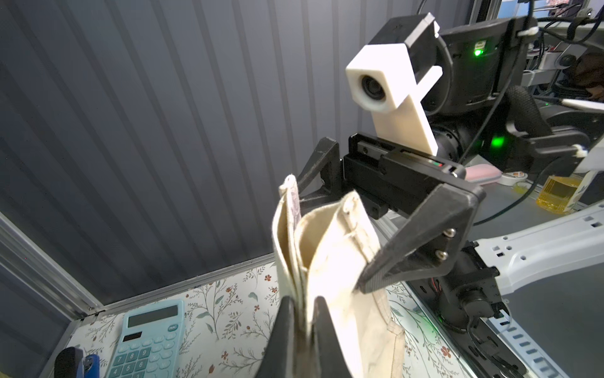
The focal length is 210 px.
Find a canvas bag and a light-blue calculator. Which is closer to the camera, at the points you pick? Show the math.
Canvas bag: pixel (326, 244), depth ≈ 10.0 cm
Light-blue calculator: pixel (145, 353), depth ≈ 38.9 cm
Depths: 10.0 < 38.9
Answer: canvas bag
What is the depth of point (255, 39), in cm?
36.8
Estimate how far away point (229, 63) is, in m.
0.373
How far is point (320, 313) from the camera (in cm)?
8.2
